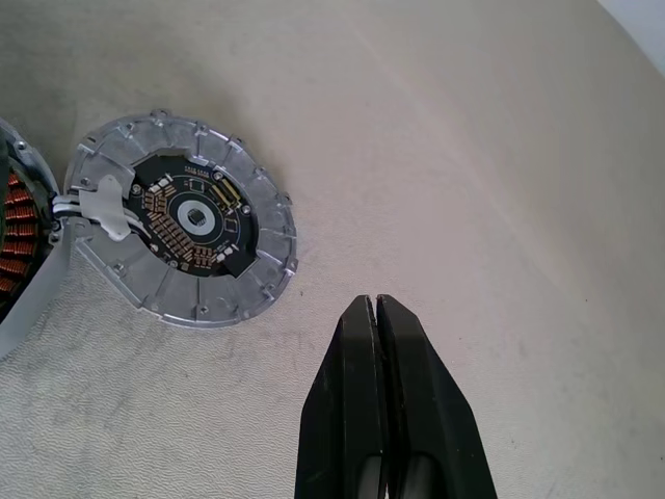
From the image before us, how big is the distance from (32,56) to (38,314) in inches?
4.37

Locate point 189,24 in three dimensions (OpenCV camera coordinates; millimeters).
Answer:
(-71, -116, 214)

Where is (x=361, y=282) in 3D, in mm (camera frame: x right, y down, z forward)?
(18, 17, 202)

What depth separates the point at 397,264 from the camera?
8.52 inches

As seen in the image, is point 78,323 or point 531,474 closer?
point 78,323

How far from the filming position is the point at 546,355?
24.2 centimetres

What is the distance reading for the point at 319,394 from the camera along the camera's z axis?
0.071m

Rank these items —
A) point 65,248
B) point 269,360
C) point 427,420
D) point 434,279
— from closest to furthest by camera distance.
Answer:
point 427,420, point 65,248, point 269,360, point 434,279

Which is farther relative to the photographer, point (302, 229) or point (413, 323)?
point (302, 229)

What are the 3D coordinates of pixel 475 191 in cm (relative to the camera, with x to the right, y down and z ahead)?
(9.9, -3.7, 27.1)

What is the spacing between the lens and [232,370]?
0.157 metres

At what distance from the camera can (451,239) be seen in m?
0.242

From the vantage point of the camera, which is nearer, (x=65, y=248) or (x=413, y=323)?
(x=413, y=323)

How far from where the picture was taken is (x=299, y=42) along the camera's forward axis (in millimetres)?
249

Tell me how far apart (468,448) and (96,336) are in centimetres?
12.8

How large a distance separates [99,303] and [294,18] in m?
0.205

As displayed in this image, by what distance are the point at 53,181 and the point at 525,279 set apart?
0.832 feet

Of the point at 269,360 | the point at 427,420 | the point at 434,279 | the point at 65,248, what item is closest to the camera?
the point at 427,420

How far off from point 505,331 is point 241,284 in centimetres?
15.6

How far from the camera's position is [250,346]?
16.5 centimetres

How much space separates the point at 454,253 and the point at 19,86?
0.221 m

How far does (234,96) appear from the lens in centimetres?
21.1

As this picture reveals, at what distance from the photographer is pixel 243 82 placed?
21.7cm
